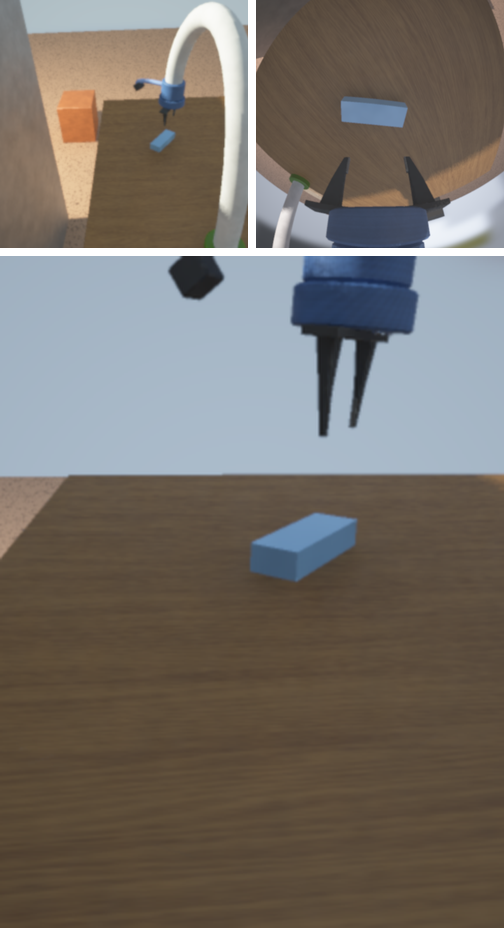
### Looking at this photo, is point (438,159) or the block located at (373,111) farther from where the picture was taken? Answer in JSON.
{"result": "point (438,159)"}

### Give me the range from the camera to point (493,92). Report lengths in mm. Answer in JSON.
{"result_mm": 177}

### Between point (383,43) and point (462,107), how much farther out is the latter? Report lengths in mm. Answer in JSON.
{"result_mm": 56}

### What's the camera depth reading for point (378,119)? Report lengths in mm. Answer in JSON.
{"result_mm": 191}

### Which of point (365,17) and point (260,83) is at the greater distance from the camera? Answer in JSON.
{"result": "point (260,83)"}

### What is the direct line distance between point (462,107) and point (260,83)? Report lengths in mm. Answer in JSON.
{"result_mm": 442}

